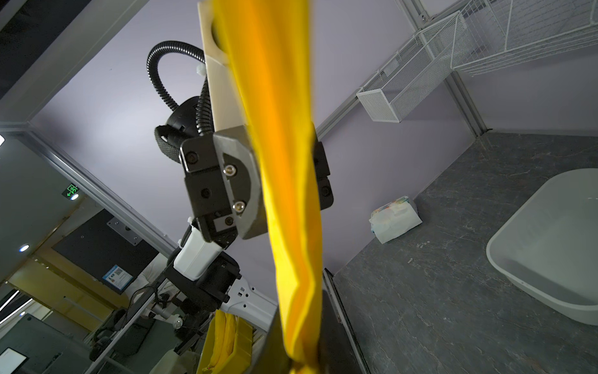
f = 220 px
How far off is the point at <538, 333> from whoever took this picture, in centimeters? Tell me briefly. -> The camera is separated from the point at <538, 333> by 34.5 centimeters.
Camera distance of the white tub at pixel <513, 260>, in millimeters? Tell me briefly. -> The depth of the white tub at pixel <513, 260> is 419 millimeters.
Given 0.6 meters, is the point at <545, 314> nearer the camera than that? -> Yes
